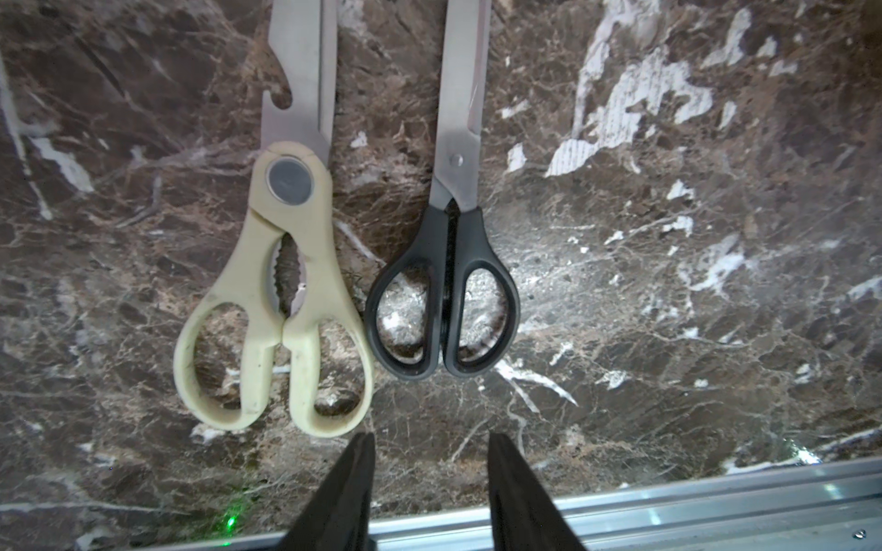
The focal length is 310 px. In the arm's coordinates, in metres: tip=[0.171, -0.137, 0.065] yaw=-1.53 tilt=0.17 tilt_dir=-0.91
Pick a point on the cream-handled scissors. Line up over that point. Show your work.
Cream-handled scissors: pixel (289, 196)
Where the gripper would land: (416, 353)
Gap right in the picture ~ -0.042 m
Gap up in the picture ~ 0.067 m
Picture right, in the arm's axes = (cos(yaw), sin(yaw)) = (cos(-1.53), sin(-1.53)) = (0.041, -0.999)
Picture up, in the arm's axes = (-sin(yaw), cos(yaw)) = (0.999, 0.041)
Move = gap right * picture right + gap up * picture up = -0.042 * (0.041, -0.999) + 0.067 * (0.999, 0.041) = (0.065, 0.045) m
New position = tip + move = (0.171, -0.137) + (0.065, 0.045) = (0.236, -0.092) m
Distance to move = sqrt(0.065**2 + 0.045**2) = 0.079 m
Lined up already (within 0.02 m)? 0.079 >= 0.02, so no
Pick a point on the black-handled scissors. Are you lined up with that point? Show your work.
Black-handled scissors: pixel (448, 249)
Where the gripper would land: (416, 353)
Gap right in the picture ~ 0.014 m
Gap up in the picture ~ 0.044 m
Picture right, in the arm's axes = (cos(yaw), sin(yaw)) = (cos(-1.53), sin(-1.53)) = (0.041, -0.999)
Picture up, in the arm's axes = (-sin(yaw), cos(yaw)) = (0.999, 0.041)
Move = gap right * picture right + gap up * picture up = 0.014 * (0.041, -0.999) + 0.044 * (0.999, 0.041) = (0.045, -0.012) m
New position = tip + move = (0.171, -0.137) + (0.045, -0.012) = (0.216, -0.149) m
Distance to move = sqrt(0.045**2 + (-0.012)**2) = 0.047 m
Lined up (within 0.02 m)? 0.047 >= 0.02, so no
